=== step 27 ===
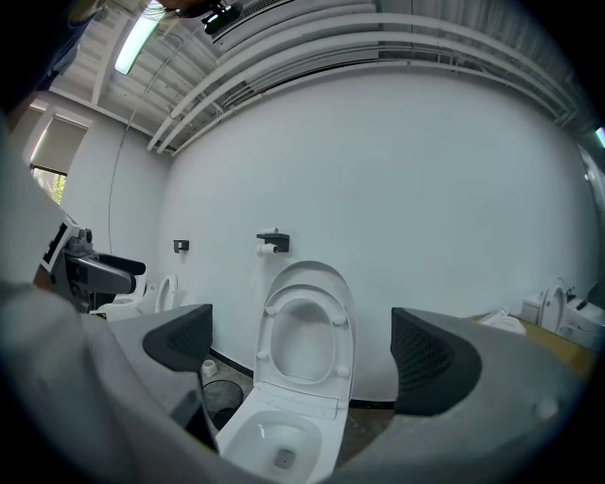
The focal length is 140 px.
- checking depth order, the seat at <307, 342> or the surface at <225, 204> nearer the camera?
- the seat at <307, 342>
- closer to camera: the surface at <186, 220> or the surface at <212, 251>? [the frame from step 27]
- the surface at <212, 251>
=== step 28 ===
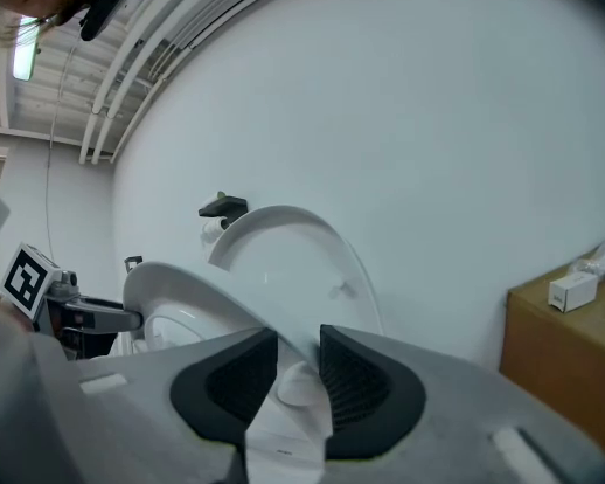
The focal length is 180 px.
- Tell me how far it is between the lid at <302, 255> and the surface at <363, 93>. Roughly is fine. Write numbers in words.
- five hundred seventeen millimetres
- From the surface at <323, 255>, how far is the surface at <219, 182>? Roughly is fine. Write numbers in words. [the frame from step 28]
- five hundred seventy-four millimetres
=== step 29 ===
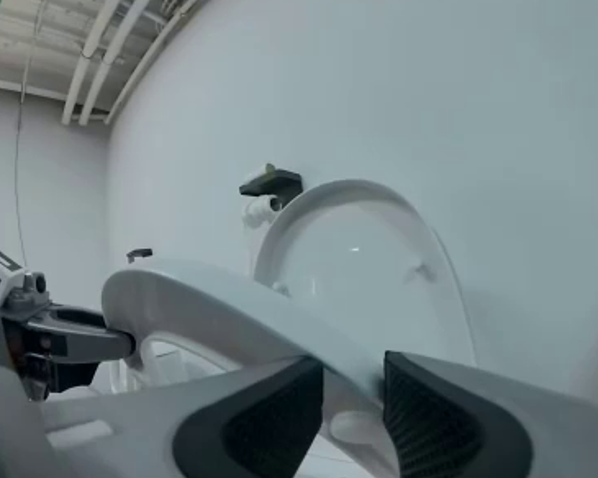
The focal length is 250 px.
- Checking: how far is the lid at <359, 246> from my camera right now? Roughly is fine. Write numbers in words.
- three hundred eighty-eight millimetres
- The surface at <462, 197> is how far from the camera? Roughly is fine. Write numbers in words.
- four hundred thirty-nine millimetres
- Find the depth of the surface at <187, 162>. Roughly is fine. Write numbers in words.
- one thousand one hundred one millimetres
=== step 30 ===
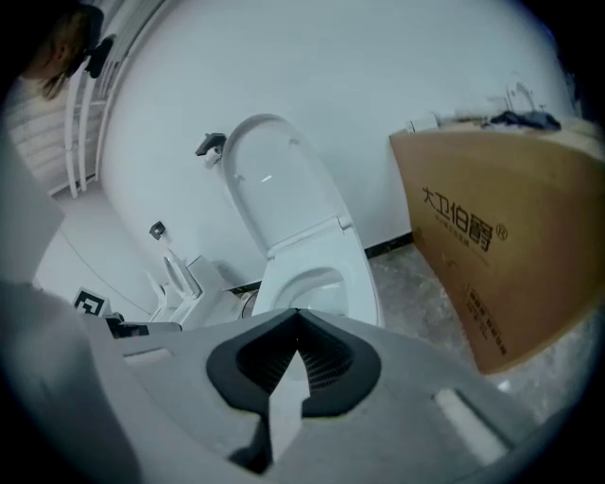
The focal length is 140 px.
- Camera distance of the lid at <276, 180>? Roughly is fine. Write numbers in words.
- five hundred fourteen millimetres
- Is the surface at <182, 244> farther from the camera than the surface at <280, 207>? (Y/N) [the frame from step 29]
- Y
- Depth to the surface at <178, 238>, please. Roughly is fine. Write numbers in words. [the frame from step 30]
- one thousand one hundred millimetres
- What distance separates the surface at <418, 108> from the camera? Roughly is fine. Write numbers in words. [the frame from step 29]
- four hundred eighty-nine millimetres
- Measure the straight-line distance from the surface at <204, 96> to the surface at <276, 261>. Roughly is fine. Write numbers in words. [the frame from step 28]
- one thousand twenty-one millimetres
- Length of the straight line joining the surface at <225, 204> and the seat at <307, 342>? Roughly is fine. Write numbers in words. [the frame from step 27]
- one thousand sixty-three millimetres
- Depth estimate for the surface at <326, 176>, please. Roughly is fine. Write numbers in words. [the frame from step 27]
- seven hundred fifty-six millimetres
